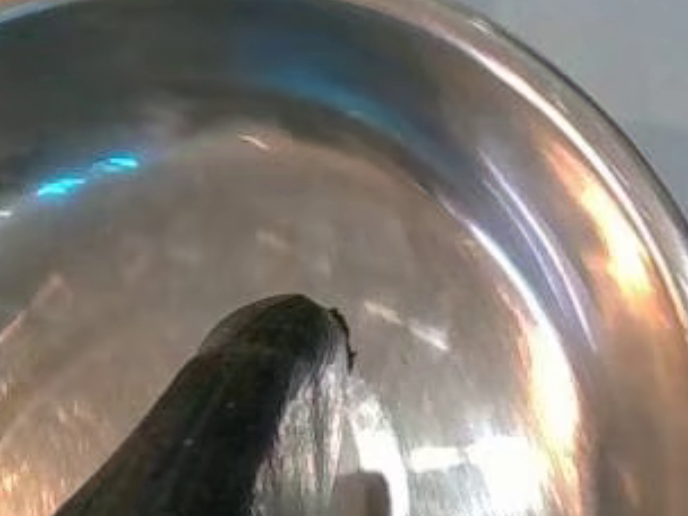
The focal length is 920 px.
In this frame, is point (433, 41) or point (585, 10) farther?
point (585, 10)

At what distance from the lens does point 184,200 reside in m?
0.165

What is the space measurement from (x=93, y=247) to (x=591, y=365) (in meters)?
0.094

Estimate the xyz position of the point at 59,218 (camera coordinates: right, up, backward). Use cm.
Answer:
(-5.0, 0.7, -17.2)

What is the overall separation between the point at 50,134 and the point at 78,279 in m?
0.026

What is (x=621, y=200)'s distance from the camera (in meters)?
0.104

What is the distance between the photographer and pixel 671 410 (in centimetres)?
9.7

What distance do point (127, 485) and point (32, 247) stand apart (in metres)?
0.109

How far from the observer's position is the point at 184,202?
0.165 metres

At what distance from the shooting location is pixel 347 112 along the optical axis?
0.147 metres

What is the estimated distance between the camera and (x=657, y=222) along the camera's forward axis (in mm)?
99

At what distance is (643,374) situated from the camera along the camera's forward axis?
0.338 ft

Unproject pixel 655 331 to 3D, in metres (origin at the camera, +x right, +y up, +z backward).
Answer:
(0.035, -0.008, -0.100)

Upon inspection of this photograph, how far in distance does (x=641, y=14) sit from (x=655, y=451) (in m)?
0.106

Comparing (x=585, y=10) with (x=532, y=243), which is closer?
(x=532, y=243)

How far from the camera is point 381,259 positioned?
0.463ft

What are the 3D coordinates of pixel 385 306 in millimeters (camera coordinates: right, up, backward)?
(7, -7, -139)

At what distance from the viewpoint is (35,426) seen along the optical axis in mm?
159

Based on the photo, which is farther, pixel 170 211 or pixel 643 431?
pixel 170 211

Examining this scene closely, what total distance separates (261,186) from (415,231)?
0.032m
